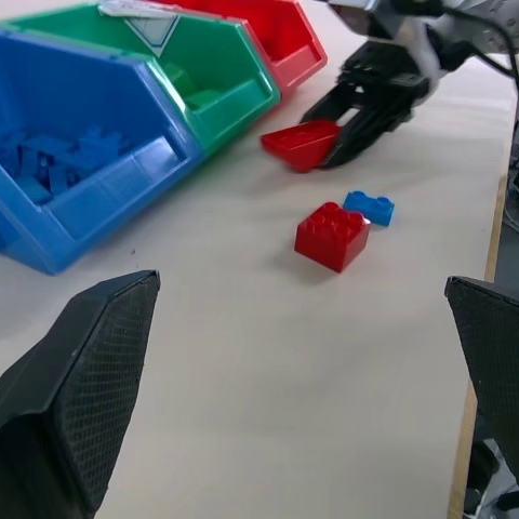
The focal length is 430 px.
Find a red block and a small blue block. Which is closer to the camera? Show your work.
Red block: pixel (332, 237), depth ≈ 23.0 cm
Small blue block: pixel (377, 210), depth ≈ 26.7 cm
Comparison: 23.0 < 26.7
Closer to the camera: red block
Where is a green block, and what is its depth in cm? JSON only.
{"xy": [195, 75], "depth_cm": 37.7}
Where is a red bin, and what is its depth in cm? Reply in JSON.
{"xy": [287, 42], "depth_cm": 43.9}
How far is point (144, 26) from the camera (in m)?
0.37
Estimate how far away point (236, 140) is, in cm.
35.1
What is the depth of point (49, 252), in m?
0.19
